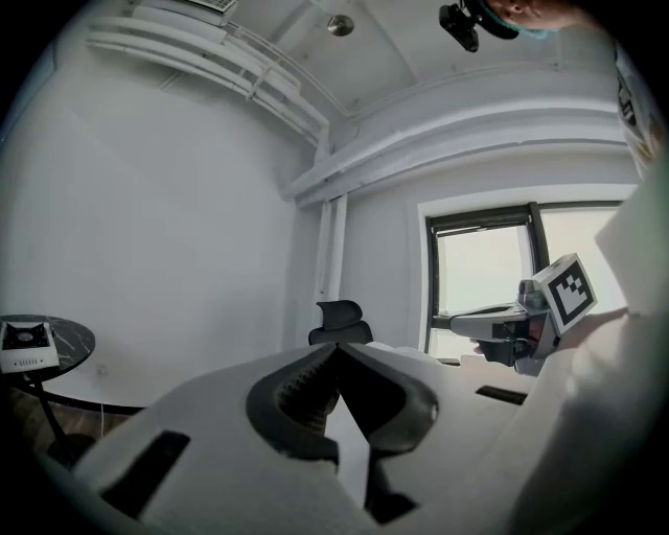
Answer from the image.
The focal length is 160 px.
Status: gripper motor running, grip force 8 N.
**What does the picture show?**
A fisheye view past black gripper jaws into a white-walled room with a window, an office chair, a small round table and a second handheld device with a black-and-white marker.

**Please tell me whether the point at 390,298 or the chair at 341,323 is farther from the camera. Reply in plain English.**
Looks like the point at 390,298.

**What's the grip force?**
It's 8 N.

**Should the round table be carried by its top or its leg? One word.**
Top

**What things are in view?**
A black chair, a dark round table with a white device on it, a window, ceiling pipes, a handheld device with a marker cube, and part of a person.

